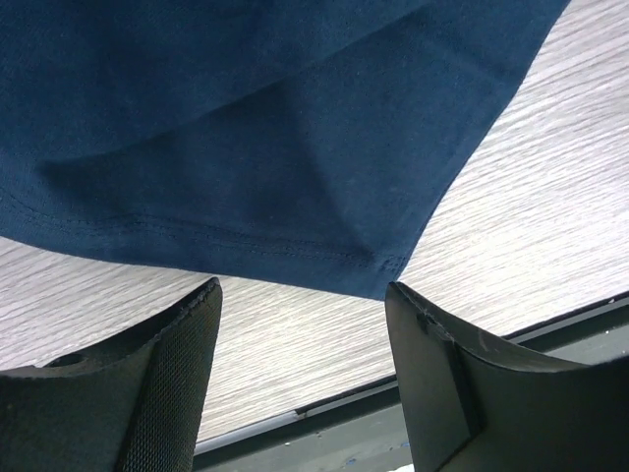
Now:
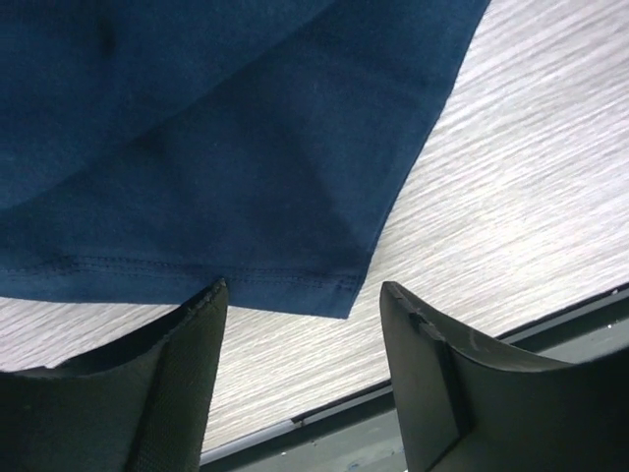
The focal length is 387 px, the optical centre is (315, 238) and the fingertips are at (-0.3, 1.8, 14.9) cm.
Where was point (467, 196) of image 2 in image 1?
[510, 192]
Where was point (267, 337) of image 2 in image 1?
[301, 319]
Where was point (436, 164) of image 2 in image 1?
[491, 159]
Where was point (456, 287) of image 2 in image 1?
[482, 282]
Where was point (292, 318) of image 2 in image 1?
[331, 299]
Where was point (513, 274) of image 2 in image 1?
[535, 273]
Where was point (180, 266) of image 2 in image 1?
[239, 235]
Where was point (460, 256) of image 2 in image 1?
[493, 251]
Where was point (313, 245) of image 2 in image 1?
[367, 223]
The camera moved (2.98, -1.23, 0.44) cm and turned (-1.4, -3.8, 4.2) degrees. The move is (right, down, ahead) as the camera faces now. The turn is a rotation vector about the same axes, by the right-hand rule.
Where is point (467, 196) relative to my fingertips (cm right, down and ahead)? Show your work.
Same point in image 1: (510, 192)
Lens distortion: small
Without the rotation = (510, 192) rotated by (1.4, 3.8, -4.2) degrees = (540, 165)
Parallax in x = 540 − 467 = 73 px
Pixels from centre = 540 − 315 = 225 px
Depth = (focal length × move right − pixels from centre × move ahead) ÷ parallax = (387 × 2.98 − 225 × 0.44) ÷ 73 = (1153.26 − 99) ÷ 73 = 1054.26 ÷ 73 = 14.4 cm
Right of the camera = (x − centre x) × depth ÷ focal length = (467 − 315) × 14.4 ÷ 387 = 5.7 cm
Down from the camera = (y − centre y) × depth ÷ focal length = (196 − 238) × 14.4 ÷ 387 = -1.6 cm
Offset = (right, down, depth) − fingertips = (5.7, -1.6, 14.4) − (-0.3, 1.8, 14.9) = (6.0, -3.4, -0.5) cm
Is that point where the fingertips would close? no
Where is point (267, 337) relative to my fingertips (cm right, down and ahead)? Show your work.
Same point in image 1: (301, 319)
Lens distortion: small
Without the rotation = (301, 319) rotated by (1.4, 3.8, -4.2) degrees = (332, 309)
Parallax in x = 332 − 267 = 65 px
Pixels from centre = 332 − 315 = 17 px
Depth = (focal length × move right − pixels from centre × move ahead) ÷ parallax = (387 × 2.98 − 17 × 0.44) ÷ 65 = (1153.26 − 7.48) ÷ 65 = 1145.78 ÷ 65 = 17.6 cm
Right of the camera = (x − centre x) × depth ÷ focal length = (267 − 315) × 17.6 ÷ 387 = -2.2 cm
Down from the camera = (y − centre y) × depth ÷ focal length = (337 − 238) × 17.6 ÷ 387 = 4.5 cm
Offset = (right, down, depth) − fingertips = (-2.2, 4.5, 17.6) − (-0.3, 1.8, 14.9) = (-1.9, 2.7, 2.7) cm
Is that point where the fingertips would close? no
